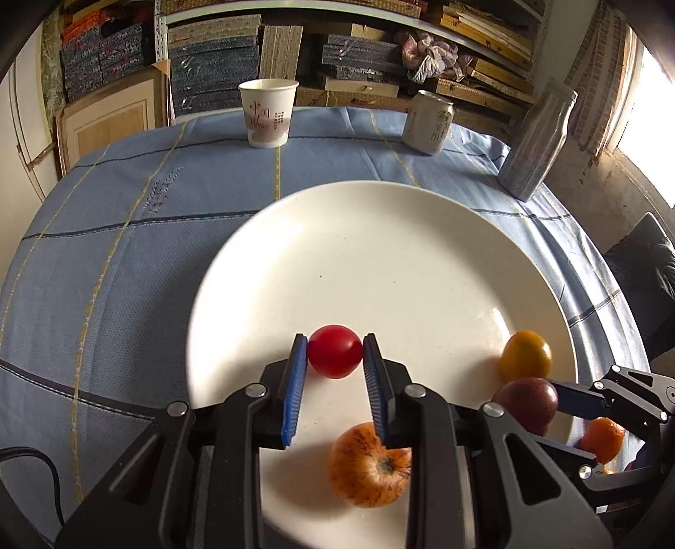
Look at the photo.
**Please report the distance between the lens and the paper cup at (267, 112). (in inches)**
approximately 9.9in

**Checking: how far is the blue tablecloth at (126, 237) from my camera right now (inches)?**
approximately 7.1in

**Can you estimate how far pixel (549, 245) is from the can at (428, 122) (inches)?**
approximately 9.4in

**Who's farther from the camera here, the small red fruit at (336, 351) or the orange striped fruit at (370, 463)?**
the small red fruit

